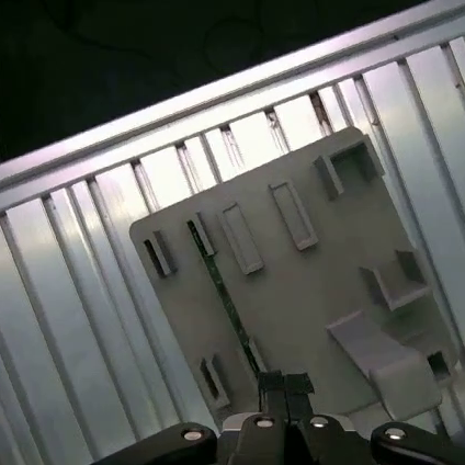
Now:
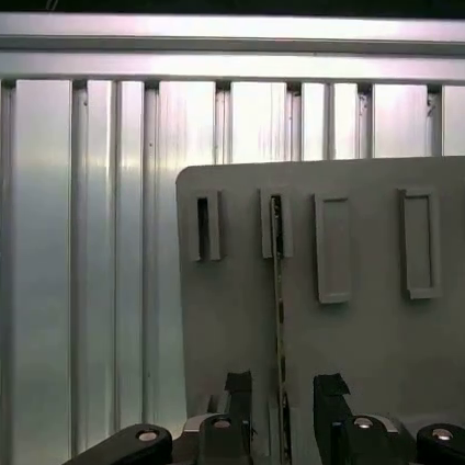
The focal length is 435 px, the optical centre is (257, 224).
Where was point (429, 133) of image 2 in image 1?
[279, 138]
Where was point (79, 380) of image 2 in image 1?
[119, 381]
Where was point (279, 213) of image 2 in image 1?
[195, 231]
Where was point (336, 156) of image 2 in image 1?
[223, 178]
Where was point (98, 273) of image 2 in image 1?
[104, 310]
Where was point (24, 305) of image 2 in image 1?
[66, 348]
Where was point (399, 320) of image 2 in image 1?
[301, 266]
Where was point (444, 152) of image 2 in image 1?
[291, 148]
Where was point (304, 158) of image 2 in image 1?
[203, 188]
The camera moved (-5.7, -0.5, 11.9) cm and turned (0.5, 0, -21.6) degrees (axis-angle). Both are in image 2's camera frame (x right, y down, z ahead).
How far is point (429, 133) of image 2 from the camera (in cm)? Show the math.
In image 1: (279, 138)
Lens distortion: small
Corrected for the turn = (279, 138) rotated by (-0.5, 0, 21.6) degrees = (308, 156)
Shift in x = 308 - 429 = -121 px
Pixels from centre = 308 - 257 = 51 px
Depth = (focal length * move right - pixels from centre * move ahead) / shift = (435 * (-5.7) - 51 * 11.9) / (-121) = (-2479.5 - 606.9) / (-121) = -3086.4 / (-121) = 25.5 cm
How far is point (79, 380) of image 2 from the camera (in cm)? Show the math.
In image 1: (119, 381)
Lens distortion: small
Corrected for the turn = (119, 381) rotated by (-0.5, 0, 21.6) degrees = (70, 323)
Shift in y = 323 - 380 = -57 px
Pixels from centre = 323 - 224 = 99 px
Depth = (focal length * move down - pixels from centre * move ahead) / shift = (435 * (-0.5) - 99 * 11.9) / (-57) = (-217.5 - 1178.1) / (-57) = -1395.6 / (-57) = 24.5 cm
